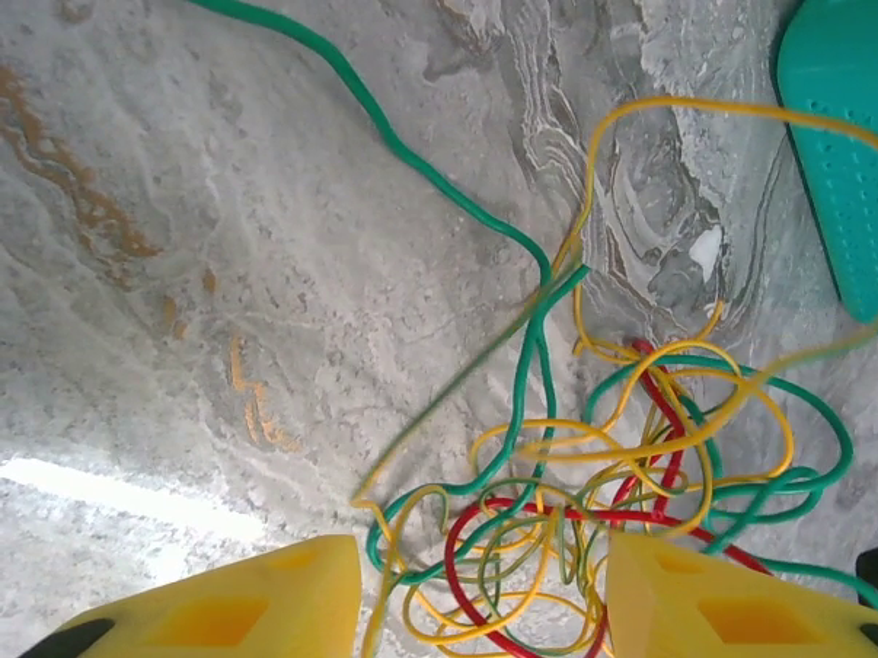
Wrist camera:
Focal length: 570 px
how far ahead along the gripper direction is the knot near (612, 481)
About 110 mm, forward only.
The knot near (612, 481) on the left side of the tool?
no
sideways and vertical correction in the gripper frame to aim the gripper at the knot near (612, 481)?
Shift 51 mm to the right and 70 mm down.
